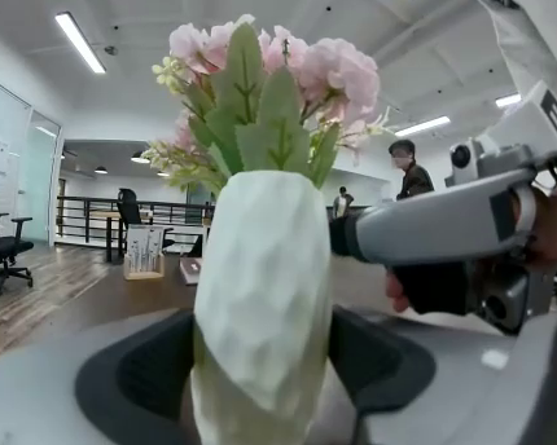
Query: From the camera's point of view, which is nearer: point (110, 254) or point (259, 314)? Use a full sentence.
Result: Point (110, 254) and point (259, 314) differ in depth, and the closer of them is point (259, 314).
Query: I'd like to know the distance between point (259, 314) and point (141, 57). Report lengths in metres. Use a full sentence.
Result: The 3D distance between point (259, 314) and point (141, 57) comes to 4.36 m.
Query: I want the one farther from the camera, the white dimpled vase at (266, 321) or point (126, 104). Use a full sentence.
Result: Of the white dimpled vase at (266, 321) and point (126, 104), the more remote from the camera is point (126, 104).
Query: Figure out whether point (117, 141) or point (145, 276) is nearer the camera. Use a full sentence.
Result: Between point (145, 276) and point (117, 141), the one closer to the camera is point (145, 276).
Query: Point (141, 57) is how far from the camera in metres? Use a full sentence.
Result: Point (141, 57) is at a depth of 2.28 m.
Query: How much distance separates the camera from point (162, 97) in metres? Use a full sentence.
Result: The range from the camera to point (162, 97) is 2.89 m.
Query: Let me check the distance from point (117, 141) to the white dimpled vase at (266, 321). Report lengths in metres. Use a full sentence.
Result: A string stretched from point (117, 141) to the white dimpled vase at (266, 321) would measure 4.21 m.
